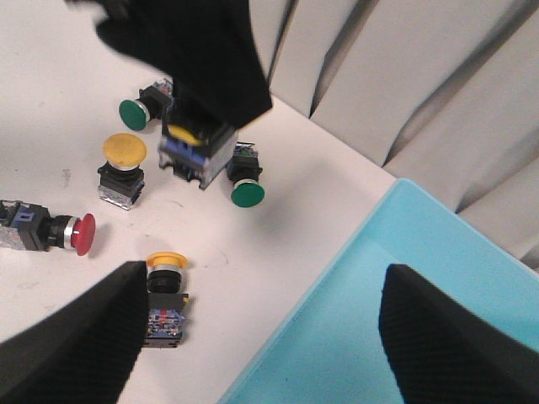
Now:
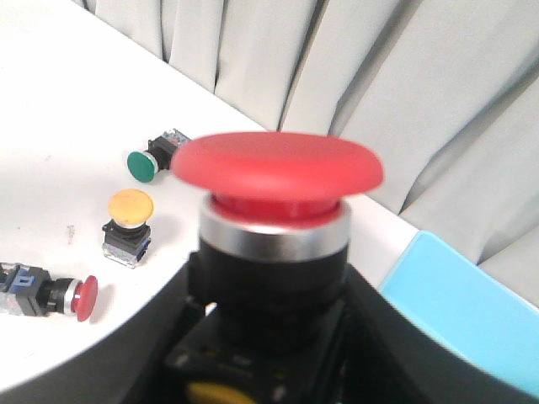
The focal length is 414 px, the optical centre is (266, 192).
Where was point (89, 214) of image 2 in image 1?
[84, 159]
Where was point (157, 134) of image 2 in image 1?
[147, 84]
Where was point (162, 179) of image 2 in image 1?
[154, 128]
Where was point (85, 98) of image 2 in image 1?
[76, 47]
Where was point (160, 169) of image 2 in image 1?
[152, 118]
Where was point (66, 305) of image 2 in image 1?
[65, 239]
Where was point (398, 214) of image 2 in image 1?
[382, 166]
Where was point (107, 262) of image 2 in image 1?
[103, 203]
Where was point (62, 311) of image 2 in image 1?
[62, 246]
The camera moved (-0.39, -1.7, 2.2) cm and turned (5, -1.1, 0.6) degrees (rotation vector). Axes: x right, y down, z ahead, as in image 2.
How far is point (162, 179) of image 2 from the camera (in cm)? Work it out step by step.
Same point in image 1: (154, 128)
Lens distortion: small
Without the rotation = (154, 128) rotated by (-5, 1.1, -0.6) degrees = (163, 166)
Shift in y = 166 - 179 = -13 px
Pixels from centre = 166 - 192 = -26 px
Depth = (focal length × move down - pixels from centre × move ahead) / shift = (414 × (-1.7) - (-26) × 2.2) / (-13) = (-703.8 - (-57.2)) / (-13) = -646.6 / (-13) = 49.7 cm
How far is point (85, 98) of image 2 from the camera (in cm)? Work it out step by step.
Same point in image 1: (76, 47)
Lens distortion: small
Without the rotation = (76, 47) rotated by (-5, 1.1, -0.6) degrees = (89, 89)
Shift in y = 89 - 98 = -9 px, too small to triangulate
Estimated depth ≈ 53.6 cm
